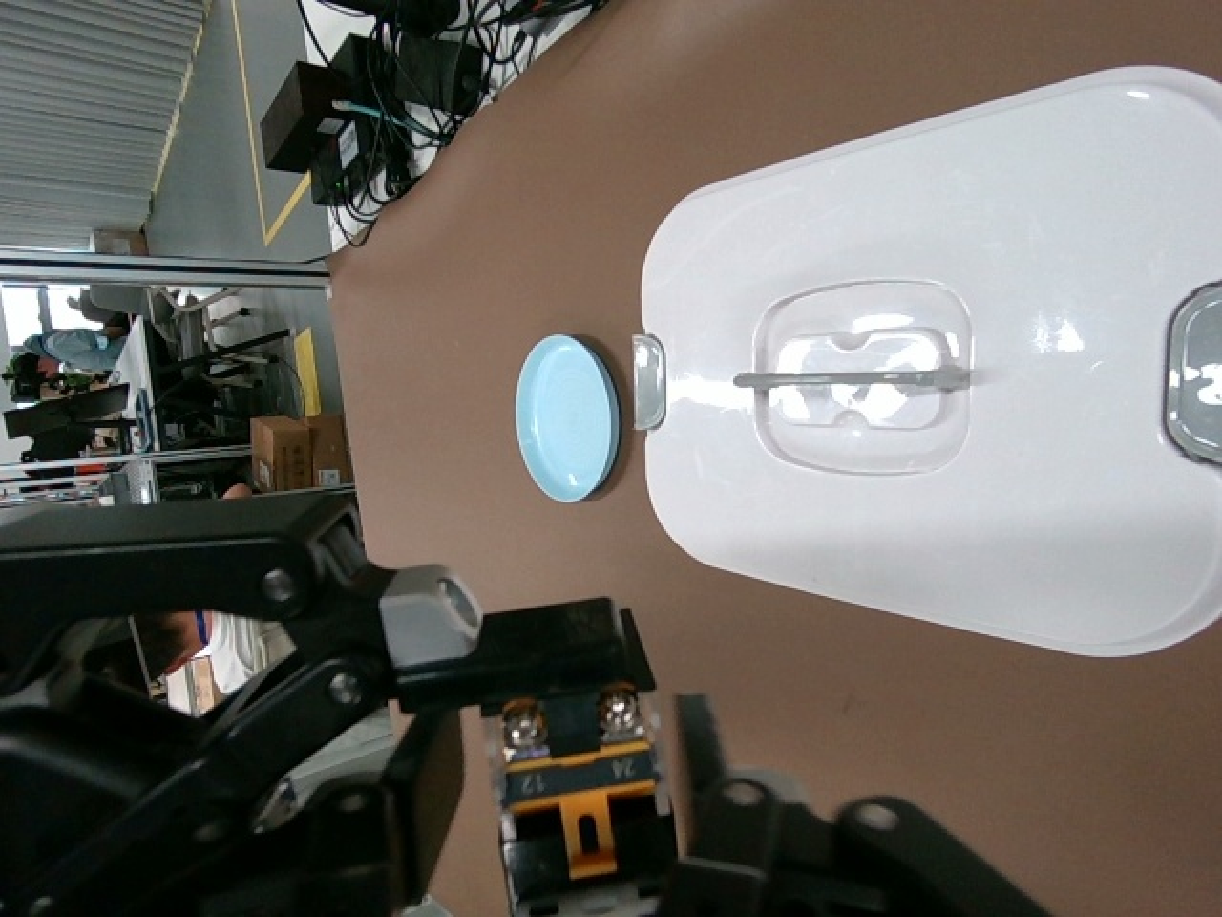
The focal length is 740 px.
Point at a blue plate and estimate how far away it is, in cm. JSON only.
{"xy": [566, 392], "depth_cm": 79.9}
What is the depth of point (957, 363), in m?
0.334
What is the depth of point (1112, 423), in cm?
28.8
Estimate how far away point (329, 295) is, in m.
1.381
